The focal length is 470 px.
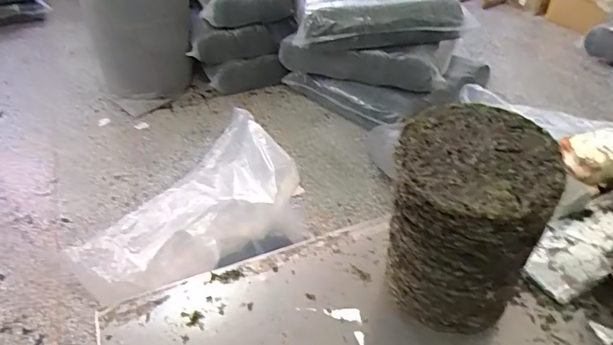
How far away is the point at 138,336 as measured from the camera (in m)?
0.730

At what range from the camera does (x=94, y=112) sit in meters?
2.446

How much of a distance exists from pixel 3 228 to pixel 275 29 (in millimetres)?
1597

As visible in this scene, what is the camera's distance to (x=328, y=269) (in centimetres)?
84.4

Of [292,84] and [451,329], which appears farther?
[292,84]

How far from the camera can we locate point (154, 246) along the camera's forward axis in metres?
1.282

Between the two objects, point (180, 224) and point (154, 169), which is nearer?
point (180, 224)

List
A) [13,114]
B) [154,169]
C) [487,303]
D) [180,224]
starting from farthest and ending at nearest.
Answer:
[13,114], [154,169], [180,224], [487,303]

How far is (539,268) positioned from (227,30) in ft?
6.585

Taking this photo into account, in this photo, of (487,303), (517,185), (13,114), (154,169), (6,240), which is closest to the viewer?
(517,185)

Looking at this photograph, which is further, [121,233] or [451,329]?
[121,233]

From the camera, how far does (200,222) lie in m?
1.328

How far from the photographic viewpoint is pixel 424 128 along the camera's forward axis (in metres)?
0.639

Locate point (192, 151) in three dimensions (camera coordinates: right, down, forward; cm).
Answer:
(-54.1, -10.1, 221.6)

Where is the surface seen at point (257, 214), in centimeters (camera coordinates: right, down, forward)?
(-14.5, 12.1, 136.3)

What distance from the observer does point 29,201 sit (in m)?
2.028

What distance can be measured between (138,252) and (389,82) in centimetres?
159.2

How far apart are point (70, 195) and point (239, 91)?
3.660ft

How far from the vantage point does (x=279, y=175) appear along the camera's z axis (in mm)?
1392

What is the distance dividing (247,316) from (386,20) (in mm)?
1843

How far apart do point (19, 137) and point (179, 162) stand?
80.0 cm

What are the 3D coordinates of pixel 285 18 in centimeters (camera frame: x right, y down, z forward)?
(-11.8, -84.9, 256.5)

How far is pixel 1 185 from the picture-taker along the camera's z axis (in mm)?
2090
